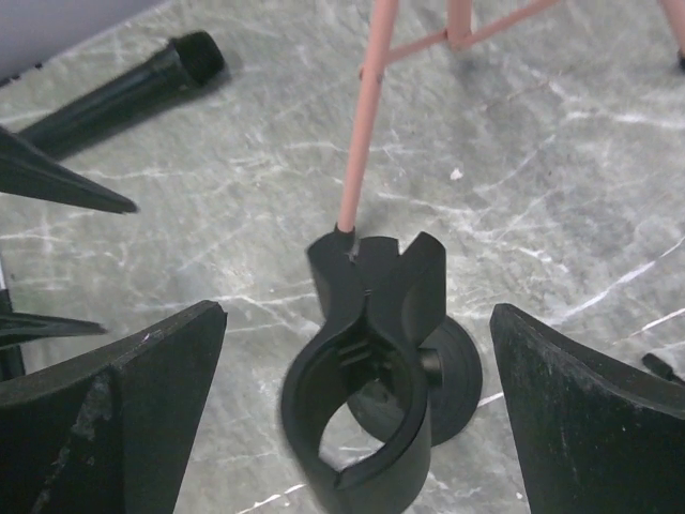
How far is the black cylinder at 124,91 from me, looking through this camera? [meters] 0.455
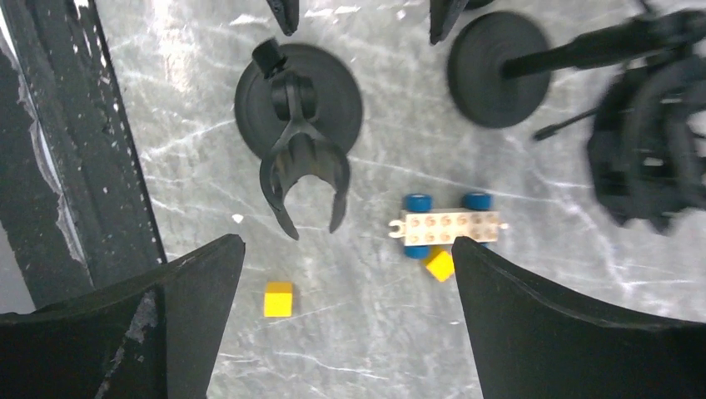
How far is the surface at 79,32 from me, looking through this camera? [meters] 0.292
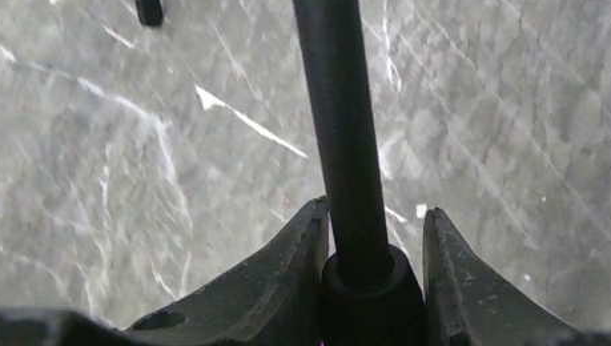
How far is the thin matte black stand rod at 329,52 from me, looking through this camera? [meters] 0.096
